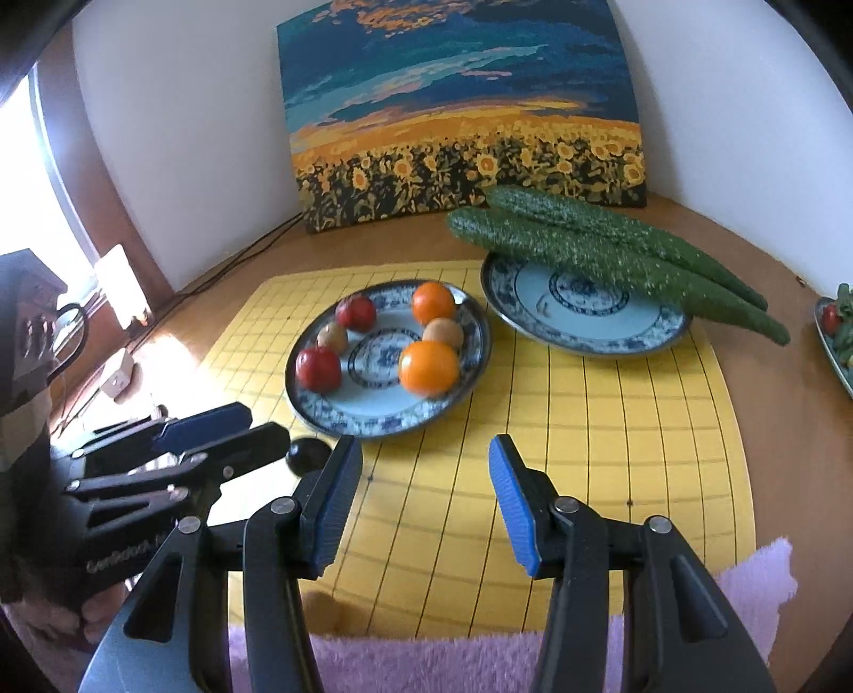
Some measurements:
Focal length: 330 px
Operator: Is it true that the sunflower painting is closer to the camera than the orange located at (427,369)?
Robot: No
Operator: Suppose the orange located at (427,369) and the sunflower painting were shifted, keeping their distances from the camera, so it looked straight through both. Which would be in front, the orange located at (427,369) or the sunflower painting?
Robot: The orange
